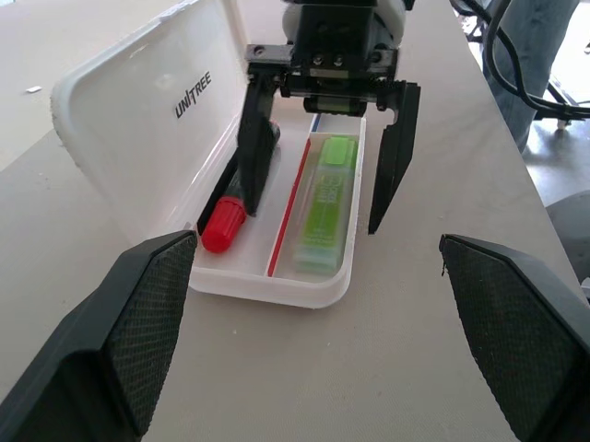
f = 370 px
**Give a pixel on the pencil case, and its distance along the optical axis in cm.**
<304, 296>, 17 centimeters

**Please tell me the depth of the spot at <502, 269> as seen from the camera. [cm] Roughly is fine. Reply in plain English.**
About 7 centimeters.

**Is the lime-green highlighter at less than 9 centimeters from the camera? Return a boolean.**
false

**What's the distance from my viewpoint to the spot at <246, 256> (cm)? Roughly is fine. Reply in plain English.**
The spot at <246, 256> sits about 20 centimeters away.

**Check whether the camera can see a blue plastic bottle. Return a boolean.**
false

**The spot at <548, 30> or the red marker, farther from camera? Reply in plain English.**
The spot at <548, 30> is the farther one.

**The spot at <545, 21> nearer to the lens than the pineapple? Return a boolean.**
I can't answer that: there isn't a pineapple in the photo.

